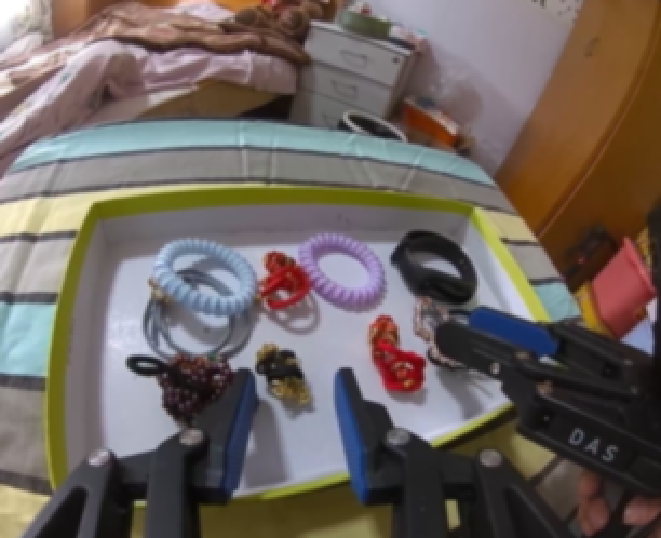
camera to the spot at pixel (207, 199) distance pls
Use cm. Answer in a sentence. From the lens, the spot at pixel (207, 199) is about 16.7 cm away.
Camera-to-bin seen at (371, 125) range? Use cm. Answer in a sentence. Along the camera's viewing axis, the bin seen at (371, 125) is 111.4 cm out.
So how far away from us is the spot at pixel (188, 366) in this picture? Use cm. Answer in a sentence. The camera sees the spot at pixel (188, 366) at a depth of 10.8 cm.
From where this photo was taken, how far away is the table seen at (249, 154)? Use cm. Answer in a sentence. The distance from the camera to the table seen at (249, 154) is 25.3 cm.
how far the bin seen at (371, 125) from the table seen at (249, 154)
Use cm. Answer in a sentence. The bin seen at (371, 125) and the table seen at (249, 154) sit about 100.2 cm from each other.
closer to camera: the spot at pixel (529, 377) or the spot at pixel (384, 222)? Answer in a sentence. Out of the spot at pixel (529, 377) and the spot at pixel (384, 222), closest to the camera is the spot at pixel (529, 377).
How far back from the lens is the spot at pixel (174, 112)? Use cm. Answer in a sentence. The distance between the lens and the spot at pixel (174, 112) is 66.0 cm.
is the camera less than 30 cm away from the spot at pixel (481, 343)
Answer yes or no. Yes
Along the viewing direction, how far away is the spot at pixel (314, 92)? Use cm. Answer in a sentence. The spot at pixel (314, 92) is at a depth of 113.1 cm.
